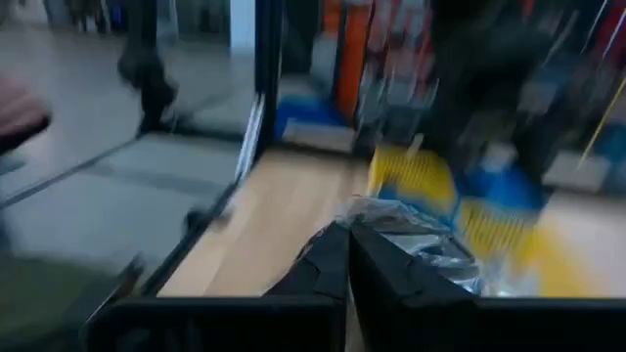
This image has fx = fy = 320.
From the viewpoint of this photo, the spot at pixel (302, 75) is 56.7 centimeters away.
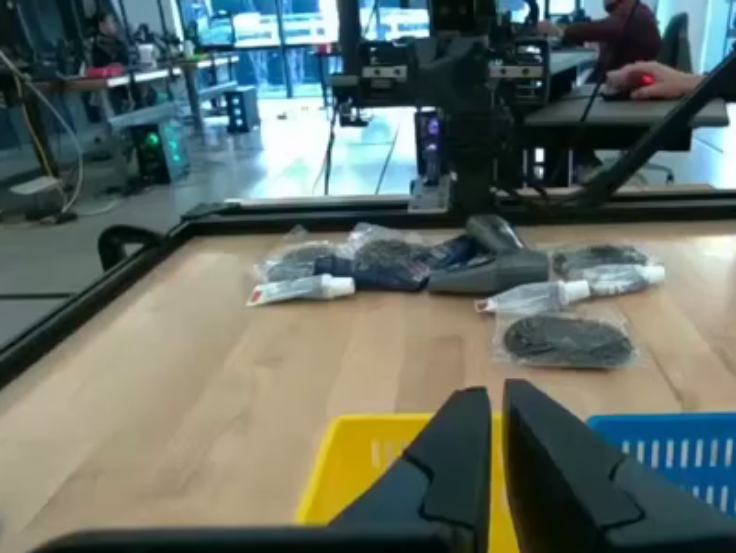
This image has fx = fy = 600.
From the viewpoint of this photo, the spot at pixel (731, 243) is 61.7 centimeters away.
